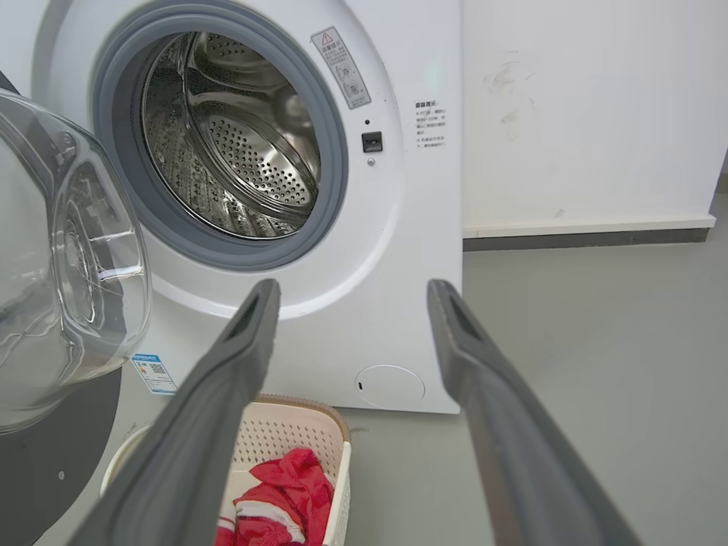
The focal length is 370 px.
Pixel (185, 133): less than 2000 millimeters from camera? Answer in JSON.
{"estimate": true}
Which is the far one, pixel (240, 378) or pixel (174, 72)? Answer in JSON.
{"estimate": "pixel (174, 72)"}
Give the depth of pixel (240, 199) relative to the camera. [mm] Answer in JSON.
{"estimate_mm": 889}
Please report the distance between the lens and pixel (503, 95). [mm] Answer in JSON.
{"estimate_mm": 900}
